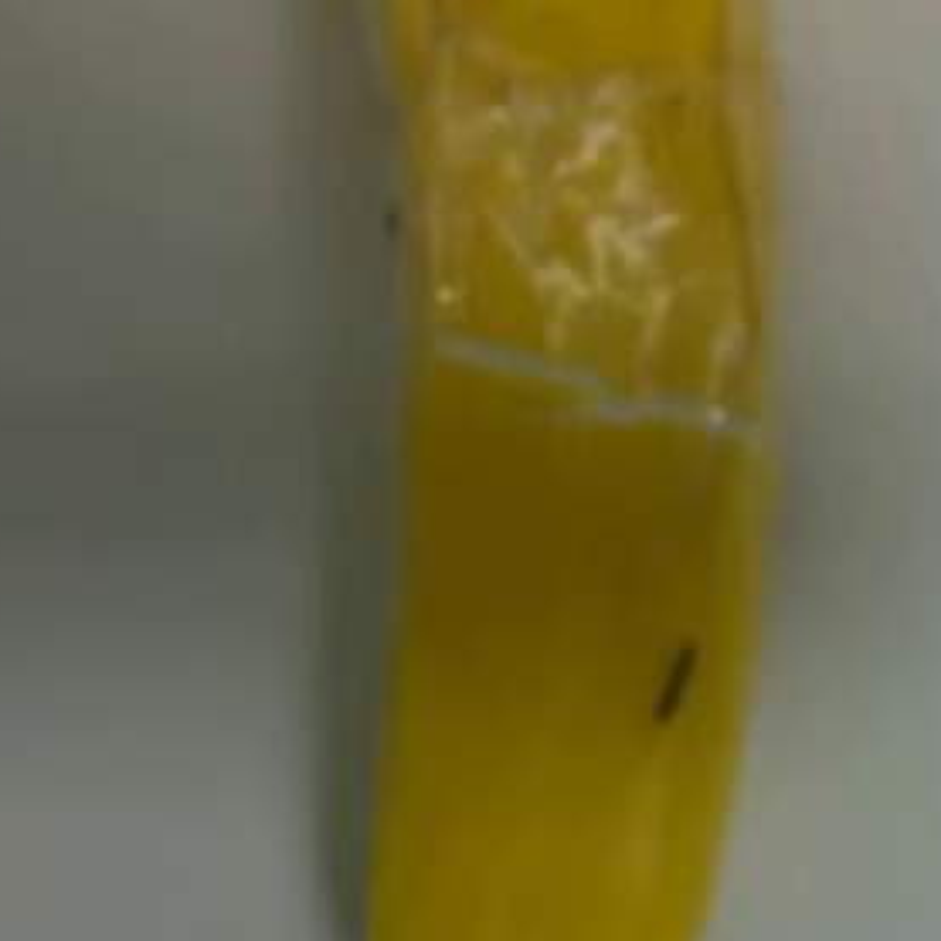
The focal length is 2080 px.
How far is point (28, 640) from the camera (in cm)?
20.3
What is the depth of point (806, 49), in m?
0.189
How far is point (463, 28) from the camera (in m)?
0.170
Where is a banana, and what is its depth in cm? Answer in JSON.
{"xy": [572, 32], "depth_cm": 17.1}
